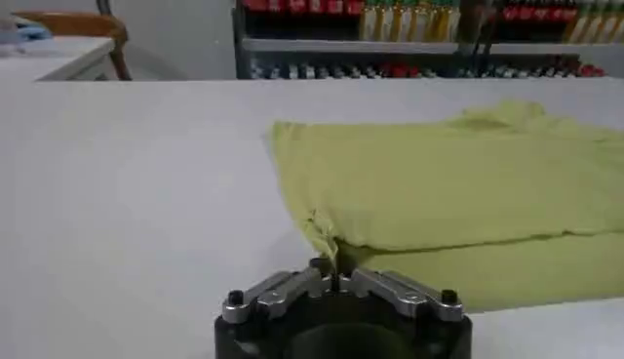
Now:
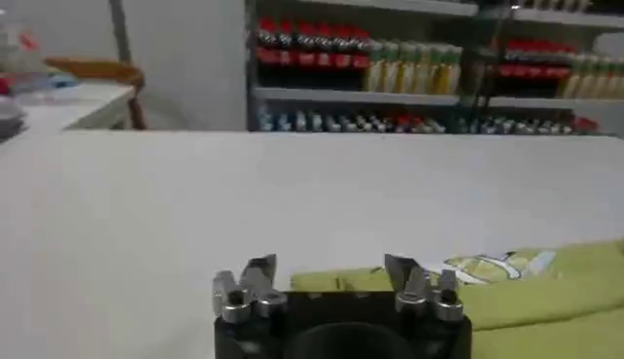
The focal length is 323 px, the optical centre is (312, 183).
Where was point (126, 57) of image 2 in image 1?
[106, 12]
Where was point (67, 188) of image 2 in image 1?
[40, 140]
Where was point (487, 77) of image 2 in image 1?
[489, 22]
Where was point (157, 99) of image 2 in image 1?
[143, 56]
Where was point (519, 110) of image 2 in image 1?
[522, 58]
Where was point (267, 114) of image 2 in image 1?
[258, 68]
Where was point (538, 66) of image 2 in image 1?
[545, 9]
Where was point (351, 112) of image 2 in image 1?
[346, 65]
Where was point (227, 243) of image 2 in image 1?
[206, 188]
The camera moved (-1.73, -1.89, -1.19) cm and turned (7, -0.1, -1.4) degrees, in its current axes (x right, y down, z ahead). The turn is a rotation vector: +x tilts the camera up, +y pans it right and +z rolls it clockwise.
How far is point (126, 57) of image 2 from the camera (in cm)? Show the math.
In image 1: (106, 12)
Lens distortion: small
Corrected for the turn = (106, 12) rotated by (-7, 0.1, 1.4) degrees = (122, 55)
Parallax in x = 122 - 126 = -4 px, too small to triangulate
Estimated depth ~ 165.1 cm
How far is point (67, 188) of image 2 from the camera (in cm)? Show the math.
In image 1: (40, 140)
Lens distortion: small
Corrected for the turn = (40, 140) rotated by (-7, 0.1, 1.4) degrees = (44, 173)
Parallax in x = 44 - 67 = -23 px
Pixels from centre = 44 - 312 = -268 px
Depth = (focal length * move right - pixels from centre * move ahead) / parallax = (323 * (-1.73) - (-268) * (-1.19)) / (-23) = (-558.79 - 318.92) / (-23) = -877.71 / (-23) = 38.2 cm
